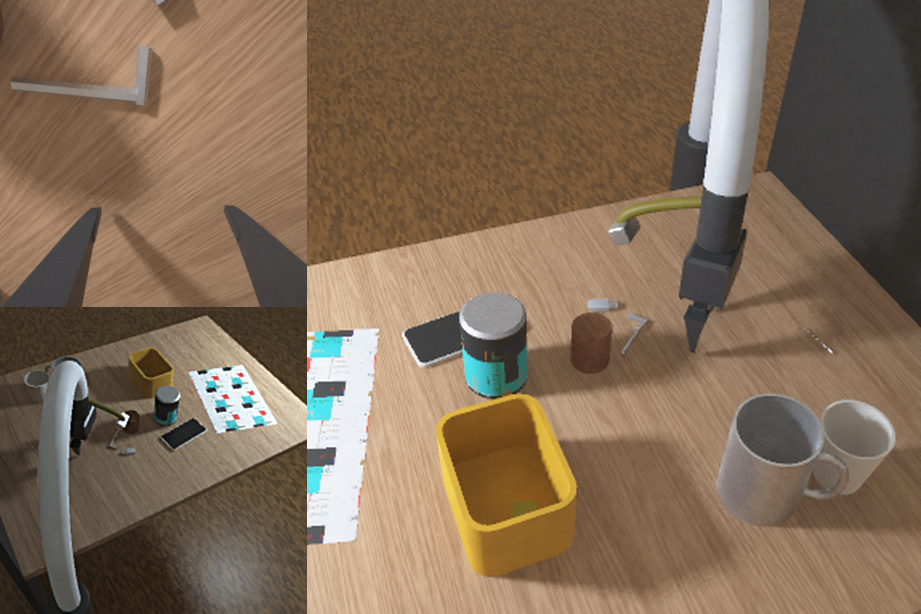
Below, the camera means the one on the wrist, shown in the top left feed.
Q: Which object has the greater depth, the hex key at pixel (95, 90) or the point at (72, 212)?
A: point at (72, 212)
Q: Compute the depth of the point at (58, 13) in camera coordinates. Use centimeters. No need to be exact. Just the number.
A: 11
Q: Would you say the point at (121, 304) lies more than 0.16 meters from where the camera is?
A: yes
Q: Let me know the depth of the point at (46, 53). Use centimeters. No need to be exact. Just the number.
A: 11
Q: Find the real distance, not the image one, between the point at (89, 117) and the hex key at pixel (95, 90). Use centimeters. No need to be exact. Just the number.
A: 2
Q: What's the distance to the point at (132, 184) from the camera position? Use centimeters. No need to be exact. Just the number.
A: 15
